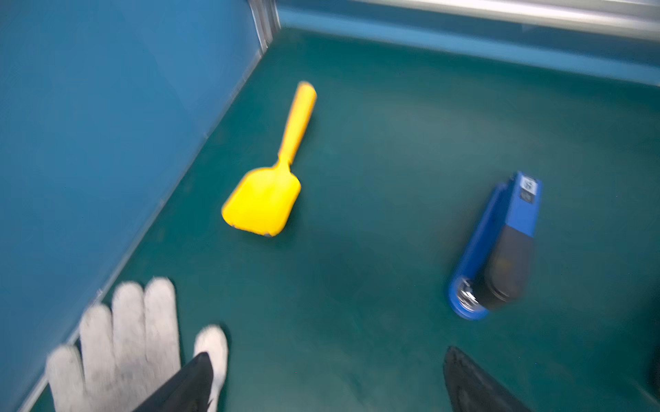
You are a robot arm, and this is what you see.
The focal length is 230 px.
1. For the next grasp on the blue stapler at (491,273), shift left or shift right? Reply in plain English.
Aligning the TCP with the blue stapler at (491,273) requires a shift to the right.
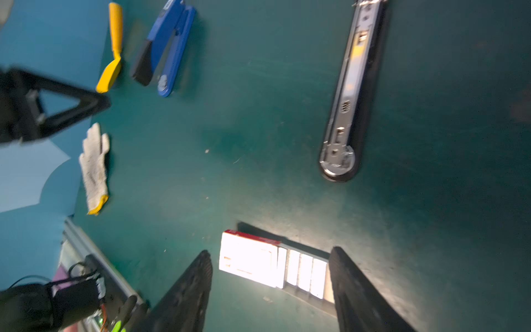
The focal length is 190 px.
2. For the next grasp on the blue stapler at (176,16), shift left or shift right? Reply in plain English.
Aligning the TCP with the blue stapler at (176,16) requires a shift to the left.
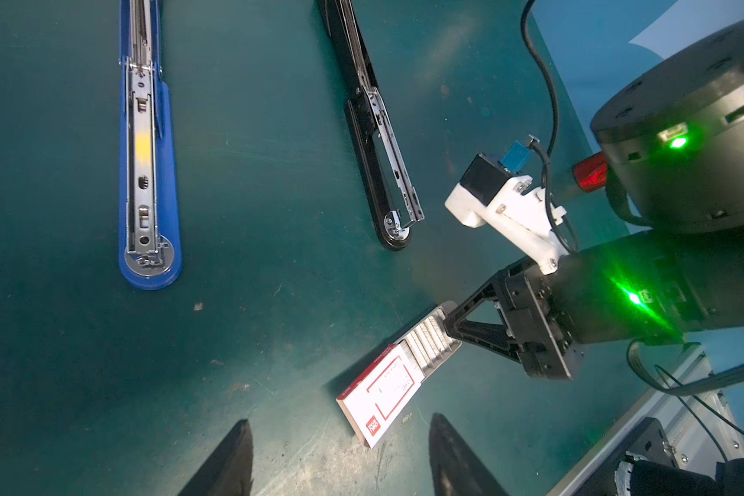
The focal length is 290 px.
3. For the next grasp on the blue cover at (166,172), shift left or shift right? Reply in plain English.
Aligning the TCP with the blue cover at (166,172) requires a shift to the left.
